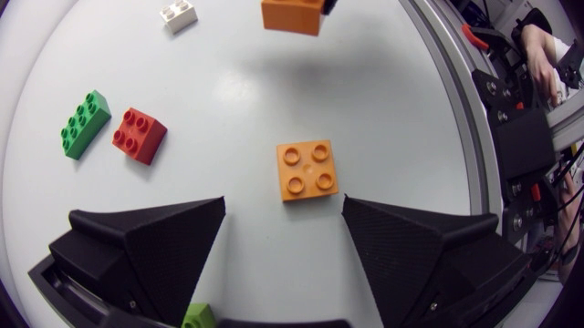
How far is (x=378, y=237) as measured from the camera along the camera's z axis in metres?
0.07

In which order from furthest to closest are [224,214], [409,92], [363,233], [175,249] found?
[409,92], [224,214], [363,233], [175,249]

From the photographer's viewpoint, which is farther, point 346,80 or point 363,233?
point 346,80

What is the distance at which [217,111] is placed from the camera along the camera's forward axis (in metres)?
0.14

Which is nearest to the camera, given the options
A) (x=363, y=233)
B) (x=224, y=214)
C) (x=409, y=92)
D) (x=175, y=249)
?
(x=175, y=249)

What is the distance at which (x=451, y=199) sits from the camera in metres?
0.12

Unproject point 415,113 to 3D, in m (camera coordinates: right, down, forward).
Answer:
(0.112, -0.029, 0.146)

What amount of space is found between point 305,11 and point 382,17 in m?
0.16

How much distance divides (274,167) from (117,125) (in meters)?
0.14

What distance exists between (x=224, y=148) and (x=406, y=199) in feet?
0.44

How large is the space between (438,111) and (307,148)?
13.7 cm

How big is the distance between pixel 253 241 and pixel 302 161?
0.06 m

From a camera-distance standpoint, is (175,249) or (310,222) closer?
(175,249)

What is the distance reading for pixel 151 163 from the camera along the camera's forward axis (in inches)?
5.14

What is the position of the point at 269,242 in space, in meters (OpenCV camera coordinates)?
(-0.008, 0.058, 0.118)

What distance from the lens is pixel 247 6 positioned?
17.9 centimetres

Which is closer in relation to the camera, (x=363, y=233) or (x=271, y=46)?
(x=363, y=233)

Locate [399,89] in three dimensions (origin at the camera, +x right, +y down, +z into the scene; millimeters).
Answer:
(100, -50, 152)

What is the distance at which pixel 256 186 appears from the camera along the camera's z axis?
5.05 inches

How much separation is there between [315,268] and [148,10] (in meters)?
0.34

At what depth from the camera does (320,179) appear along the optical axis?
4.37 inches

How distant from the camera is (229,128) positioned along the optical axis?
0.14 metres

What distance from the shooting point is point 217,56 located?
0.519 feet
